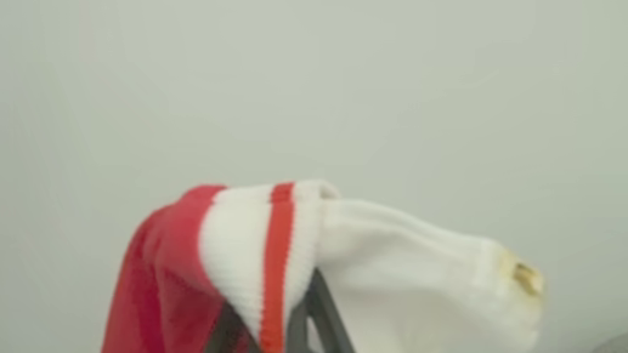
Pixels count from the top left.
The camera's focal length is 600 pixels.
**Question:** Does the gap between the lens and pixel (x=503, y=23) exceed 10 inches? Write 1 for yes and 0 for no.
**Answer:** 1

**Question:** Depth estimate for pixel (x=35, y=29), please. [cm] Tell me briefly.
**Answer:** The distance from the camera to pixel (x=35, y=29) is 58.6 centimeters.

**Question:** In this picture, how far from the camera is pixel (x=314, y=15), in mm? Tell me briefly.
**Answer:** From the lens, pixel (x=314, y=15) is about 541 millimeters away.

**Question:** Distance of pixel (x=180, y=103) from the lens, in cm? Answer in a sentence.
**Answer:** Seen from the camera, pixel (x=180, y=103) lies at a depth of 58.5 centimeters.

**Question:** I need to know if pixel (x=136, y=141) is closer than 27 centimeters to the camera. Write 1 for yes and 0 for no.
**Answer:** 0

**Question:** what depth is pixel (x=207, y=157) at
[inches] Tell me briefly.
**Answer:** The depth of pixel (x=207, y=157) is 23.5 inches.

